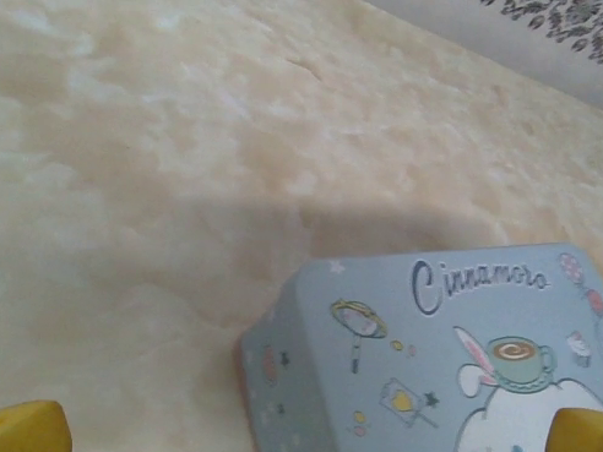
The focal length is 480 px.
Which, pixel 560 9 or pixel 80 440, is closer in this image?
pixel 80 440

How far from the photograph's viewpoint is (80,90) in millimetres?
258

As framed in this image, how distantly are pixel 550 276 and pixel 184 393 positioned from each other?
17.5 cm

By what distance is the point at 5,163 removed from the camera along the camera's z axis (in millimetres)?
221

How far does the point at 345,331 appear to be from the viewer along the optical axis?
0.530 feet

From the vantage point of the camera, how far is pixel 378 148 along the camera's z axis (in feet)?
1.106

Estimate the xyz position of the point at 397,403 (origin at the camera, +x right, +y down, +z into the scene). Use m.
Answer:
(0.032, 0.059, 0.156)

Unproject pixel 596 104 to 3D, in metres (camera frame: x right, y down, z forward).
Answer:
(0.330, -0.136, 0.541)

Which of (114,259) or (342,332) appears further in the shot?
(114,259)

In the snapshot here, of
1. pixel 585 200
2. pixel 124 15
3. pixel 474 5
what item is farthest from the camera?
pixel 474 5

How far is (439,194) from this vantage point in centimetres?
34.1

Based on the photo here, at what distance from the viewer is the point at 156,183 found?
24.9 cm

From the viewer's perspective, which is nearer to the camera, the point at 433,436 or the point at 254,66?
the point at 433,436

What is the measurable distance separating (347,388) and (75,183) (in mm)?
162

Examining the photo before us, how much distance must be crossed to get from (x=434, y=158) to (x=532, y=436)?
22.7 cm

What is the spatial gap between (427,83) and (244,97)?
17.7cm

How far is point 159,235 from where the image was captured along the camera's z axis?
0.769 feet

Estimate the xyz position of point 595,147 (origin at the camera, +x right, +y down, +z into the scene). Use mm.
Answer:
(296, -79, 485)

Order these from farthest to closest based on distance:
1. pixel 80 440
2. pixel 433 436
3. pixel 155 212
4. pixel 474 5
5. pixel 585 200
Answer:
pixel 474 5 → pixel 585 200 → pixel 155 212 → pixel 80 440 → pixel 433 436

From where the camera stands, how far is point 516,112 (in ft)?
1.472

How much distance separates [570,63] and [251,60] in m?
0.363

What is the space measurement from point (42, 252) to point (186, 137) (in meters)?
0.101

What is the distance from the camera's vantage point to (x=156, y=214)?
9.44 inches
